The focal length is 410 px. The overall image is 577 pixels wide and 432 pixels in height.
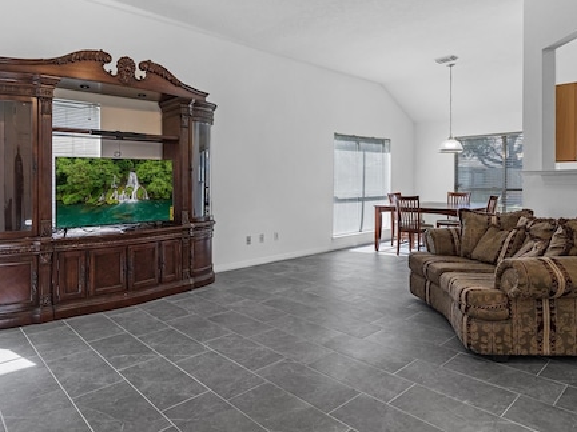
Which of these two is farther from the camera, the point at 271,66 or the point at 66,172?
the point at 271,66

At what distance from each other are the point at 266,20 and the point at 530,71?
109 inches

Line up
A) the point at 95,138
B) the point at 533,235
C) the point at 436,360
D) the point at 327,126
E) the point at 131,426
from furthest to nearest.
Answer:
the point at 327,126
the point at 95,138
the point at 533,235
the point at 436,360
the point at 131,426

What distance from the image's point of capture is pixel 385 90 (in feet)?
25.6

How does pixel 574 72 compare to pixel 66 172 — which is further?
pixel 574 72

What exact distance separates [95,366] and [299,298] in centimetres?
204

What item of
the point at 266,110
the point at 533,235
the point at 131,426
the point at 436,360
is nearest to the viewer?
the point at 131,426

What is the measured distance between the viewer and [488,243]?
390 cm

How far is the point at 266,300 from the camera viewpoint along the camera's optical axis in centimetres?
408

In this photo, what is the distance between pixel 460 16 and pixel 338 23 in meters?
1.34

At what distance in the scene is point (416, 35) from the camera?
5094 mm

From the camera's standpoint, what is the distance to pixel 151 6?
13.4 ft

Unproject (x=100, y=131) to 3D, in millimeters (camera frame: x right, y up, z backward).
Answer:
(-1796, 817, -3801)

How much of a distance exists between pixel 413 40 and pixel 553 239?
3.34m

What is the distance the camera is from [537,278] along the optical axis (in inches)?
104

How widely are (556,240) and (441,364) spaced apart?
4.10 ft

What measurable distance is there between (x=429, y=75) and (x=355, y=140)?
5.34 feet

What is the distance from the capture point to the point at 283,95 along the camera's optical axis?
19.3ft

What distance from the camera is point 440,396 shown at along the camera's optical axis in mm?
2354

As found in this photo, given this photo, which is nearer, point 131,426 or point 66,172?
point 131,426

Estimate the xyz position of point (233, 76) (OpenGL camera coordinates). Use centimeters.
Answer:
(-73, 184, -524)

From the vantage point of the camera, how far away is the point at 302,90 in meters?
6.16

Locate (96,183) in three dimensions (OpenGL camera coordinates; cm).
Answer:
(-181, 32, -378)
